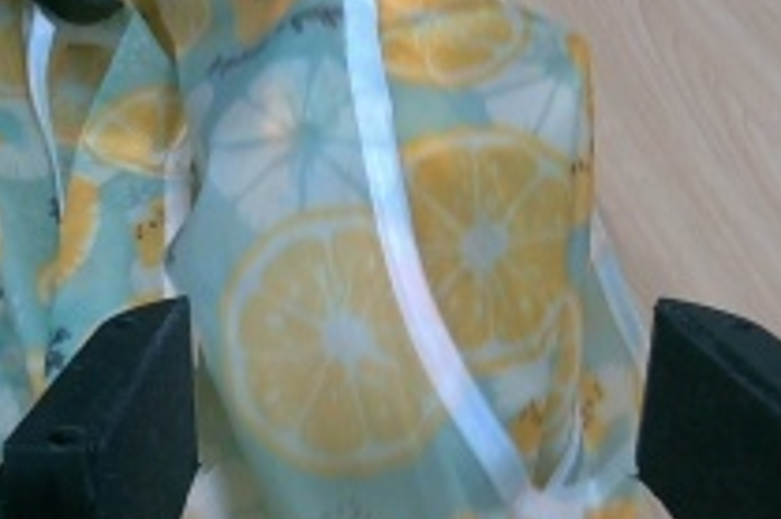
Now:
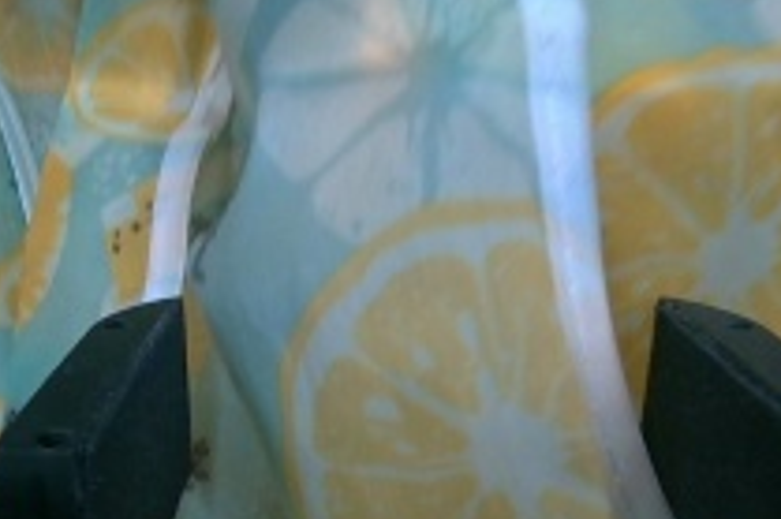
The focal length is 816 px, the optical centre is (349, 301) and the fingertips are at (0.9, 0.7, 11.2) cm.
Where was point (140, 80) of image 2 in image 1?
[129, 139]
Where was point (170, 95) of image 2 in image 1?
[149, 152]
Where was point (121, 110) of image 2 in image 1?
[121, 155]
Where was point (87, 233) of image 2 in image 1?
[115, 226]
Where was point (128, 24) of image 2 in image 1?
[130, 100]
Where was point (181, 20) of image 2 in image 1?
[164, 104]
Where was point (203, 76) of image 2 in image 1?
[174, 143]
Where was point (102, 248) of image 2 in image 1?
[128, 235]
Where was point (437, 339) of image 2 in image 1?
[304, 280]
